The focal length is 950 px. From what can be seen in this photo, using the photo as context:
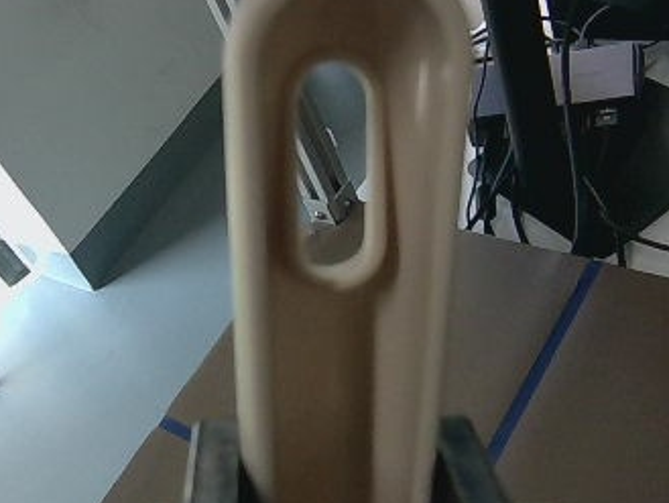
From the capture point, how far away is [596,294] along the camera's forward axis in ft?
2.12

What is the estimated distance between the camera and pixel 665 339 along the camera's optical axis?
0.61 m

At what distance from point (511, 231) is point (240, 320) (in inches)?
27.10

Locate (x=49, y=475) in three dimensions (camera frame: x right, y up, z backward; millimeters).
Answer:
(-519, -408, -1710)

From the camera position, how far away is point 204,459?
0.14 metres

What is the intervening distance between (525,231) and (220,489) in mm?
692

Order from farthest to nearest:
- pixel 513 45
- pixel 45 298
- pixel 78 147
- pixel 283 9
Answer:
pixel 45 298
pixel 78 147
pixel 513 45
pixel 283 9

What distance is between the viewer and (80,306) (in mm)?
1985

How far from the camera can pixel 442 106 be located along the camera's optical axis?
4.86 inches

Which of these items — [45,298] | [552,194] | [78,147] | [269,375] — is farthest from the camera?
[45,298]

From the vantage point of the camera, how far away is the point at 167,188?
2.10m

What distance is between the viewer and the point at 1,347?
198.4cm

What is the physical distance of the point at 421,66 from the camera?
0.12m

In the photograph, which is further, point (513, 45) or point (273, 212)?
point (513, 45)

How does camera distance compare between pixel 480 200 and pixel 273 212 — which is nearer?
pixel 273 212

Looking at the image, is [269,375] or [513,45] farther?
[513,45]

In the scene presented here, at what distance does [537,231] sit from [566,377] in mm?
211

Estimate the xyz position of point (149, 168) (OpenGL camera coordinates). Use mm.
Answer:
(-402, 181, -2041)

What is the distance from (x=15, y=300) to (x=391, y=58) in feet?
6.80

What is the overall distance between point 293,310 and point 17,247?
80.09 inches

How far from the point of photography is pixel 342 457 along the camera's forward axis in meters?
0.15

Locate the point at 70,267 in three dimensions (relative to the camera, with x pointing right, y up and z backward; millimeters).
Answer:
(-558, -35, -1977)
